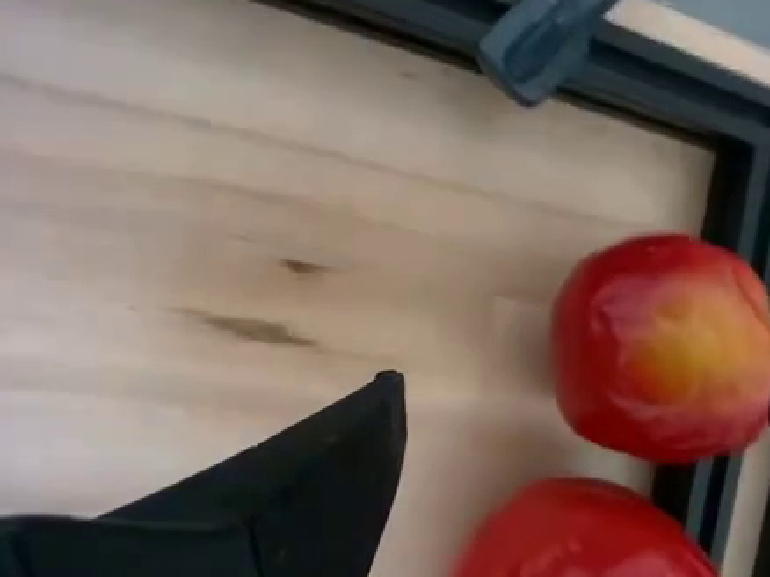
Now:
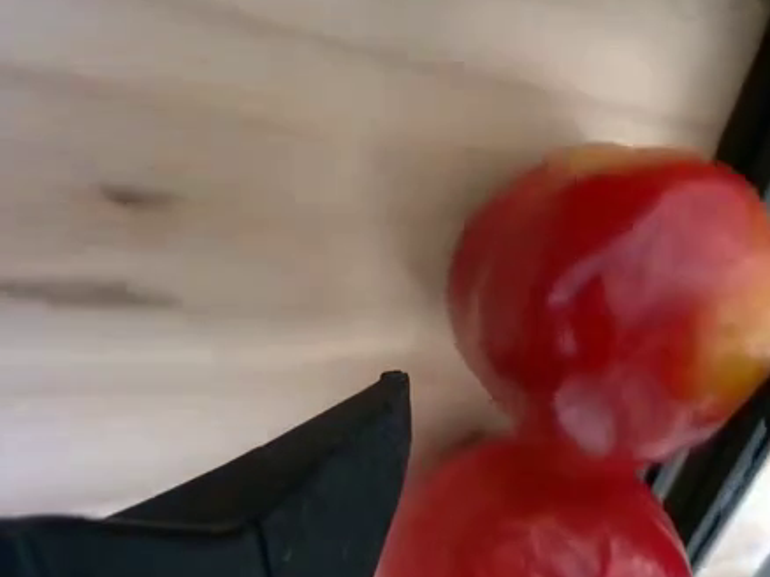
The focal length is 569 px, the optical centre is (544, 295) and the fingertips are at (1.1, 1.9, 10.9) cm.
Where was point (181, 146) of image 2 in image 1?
[334, 237]
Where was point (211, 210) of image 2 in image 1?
[354, 279]
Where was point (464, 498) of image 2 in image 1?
[510, 524]
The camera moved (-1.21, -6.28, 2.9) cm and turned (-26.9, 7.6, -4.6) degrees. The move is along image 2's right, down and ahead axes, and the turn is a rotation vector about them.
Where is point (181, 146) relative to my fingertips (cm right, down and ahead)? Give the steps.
In image 1: (334, 237)
Lens distortion: small
Without the rotation = (334, 237) rotated by (26.9, -7.6, 4.6) degrees = (208, -114)
Shift in y = -114 − 146 = -260 px
Pixels from centre = -114 − 295 = -409 px
Depth = (focal length × move down − pixels from centre × move ahead) ÷ shift = (569 × (-6.28) − (-409) × 2.9) ÷ (-260) = (-3573.32 − (-1186.1)) ÷ (-260) = -2387.22 ÷ (-260) = 9.2 cm
Right of the camera = (x − centre x) × depth ÷ focal length = (181 − 544) × 9.2 ÷ 569 = -5.9 cm
Down from the camera = (y − centre y) × depth ÷ focal length = (146 − 295) × 9.2 ÷ 569 = -2.4 cm
From the fingertips = (right, down, depth) − fingertips = (-5.9, -2.4, 9.2) − (1.1, 1.9, 10.9) = (-7.0, -4.3, -1.7) cm
Is that point where the fingertips would close? no
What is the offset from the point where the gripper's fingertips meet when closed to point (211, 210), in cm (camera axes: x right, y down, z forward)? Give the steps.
In image 1: (354, 279)
Lens distortion: small
Without the rotation = (354, 279) rotated by (26.9, -7.6, 4.6) degrees = (242, -48)
Shift in y = -48 − 210 = -258 px
Pixels from centre = -48 − 295 = -343 px
Depth = (focal length × move down − pixels from centre × move ahead) ÷ shift = (569 × (-6.28) − (-343) × 2.9) ÷ (-258) = (-3573.32 − (-994.7)) ÷ (-258) = -2578.62 ÷ (-258) = 10.0 cm
Right of the camera = (x − centre x) × depth ÷ focal length = (211 − 544) × 10.0 ÷ 569 = -5.9 cm
Down from the camera = (y − centre y) × depth ÷ focal length = (210 − 295) × 10.0 ÷ 569 = -1.5 cm
From the fingertips = (right, down, depth) − fingertips = (-5.9, -1.5, 10.0) − (1.1, 1.9, 10.9) = (-7.0, -3.4, -0.9) cm
Is that point where the fingertips would close? no
